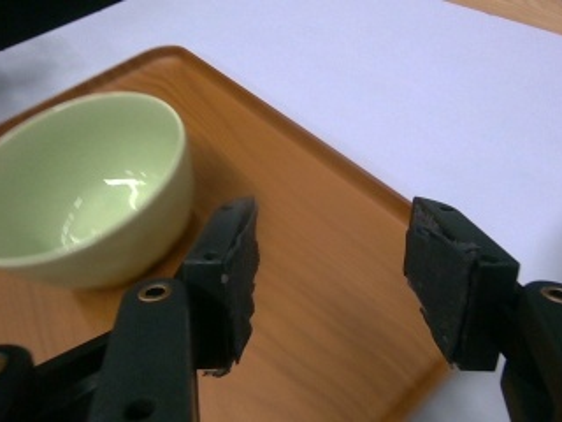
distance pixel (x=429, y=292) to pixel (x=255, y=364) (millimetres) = 121
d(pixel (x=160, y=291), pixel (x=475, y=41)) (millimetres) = 357
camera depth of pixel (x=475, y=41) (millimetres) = 325
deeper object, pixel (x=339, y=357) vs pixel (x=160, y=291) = pixel (x=339, y=357)
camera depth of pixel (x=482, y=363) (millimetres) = 76
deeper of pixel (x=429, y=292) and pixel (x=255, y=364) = pixel (x=255, y=364)
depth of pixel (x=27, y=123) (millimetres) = 235
